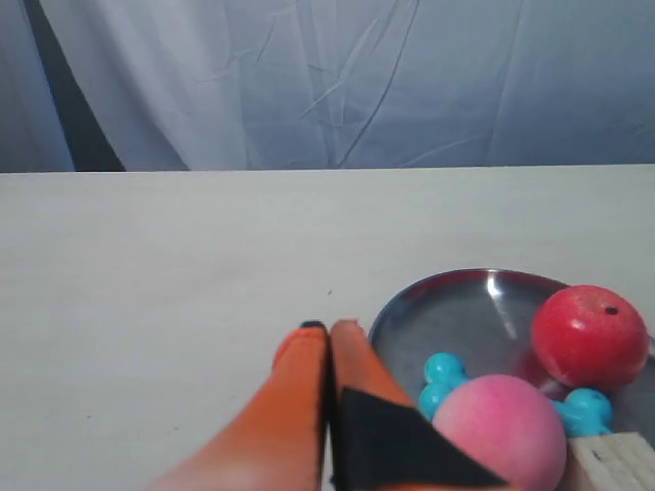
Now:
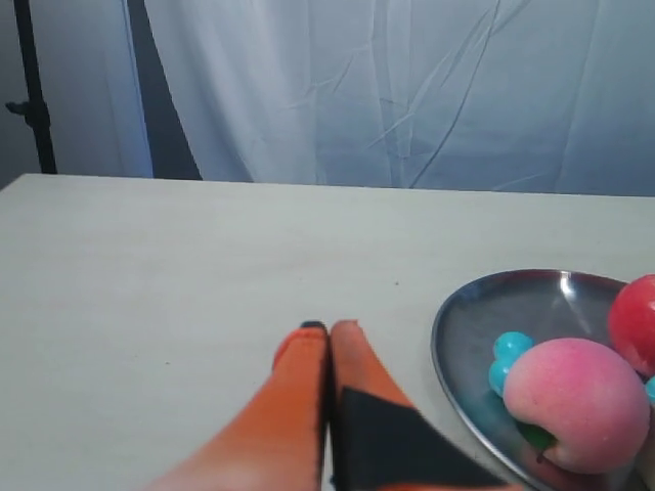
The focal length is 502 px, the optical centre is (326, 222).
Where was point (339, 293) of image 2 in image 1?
[270, 309]
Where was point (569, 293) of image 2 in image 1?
[496, 293]
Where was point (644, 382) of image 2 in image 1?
[563, 398]
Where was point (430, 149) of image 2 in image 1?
[363, 117]
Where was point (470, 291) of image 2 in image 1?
[402, 300]
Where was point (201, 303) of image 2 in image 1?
[122, 336]
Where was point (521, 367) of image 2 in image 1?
[447, 413]
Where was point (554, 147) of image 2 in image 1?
[486, 111]
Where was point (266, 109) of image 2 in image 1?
[185, 81]
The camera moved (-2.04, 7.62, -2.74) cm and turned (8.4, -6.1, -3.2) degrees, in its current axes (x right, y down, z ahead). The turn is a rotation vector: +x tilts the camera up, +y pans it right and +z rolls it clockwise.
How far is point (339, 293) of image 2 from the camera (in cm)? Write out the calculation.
Match in image 1: (270, 309)
Lens distortion: small
Corrected for the turn = (270, 309) rotated by (-8.4, 6.1, 3.2) degrees = (316, 385)
Parallax in y = 385 − 293 = 92 px
Pixels from centre = 385 − 222 = 163 px
Depth = (focal length × move down − pixels from centre × move ahead) / parallax = (502 × 7.62 − 163 × (-2.74)) / 92 = (3825.24 − (-446.62)) / 92 = 4271.86 / 92 = 46.4 cm
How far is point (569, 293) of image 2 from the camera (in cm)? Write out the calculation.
Match in image 1: (496, 293)
Lens distortion: small
Corrected for the turn = (496, 293) rotated by (-8.4, 6.1, 3.2) degrees = (559, 387)
Parallax in y = 387 − 293 = 94 px
Pixels from centre = 387 − 222 = 165 px
Depth = (focal length × move down − pixels from centre × move ahead) / parallax = (502 × 7.62 − 165 × (-2.74)) / 94 = (3825.24 − (-452.1)) / 94 = 4277.34 / 94 = 45.5 cm
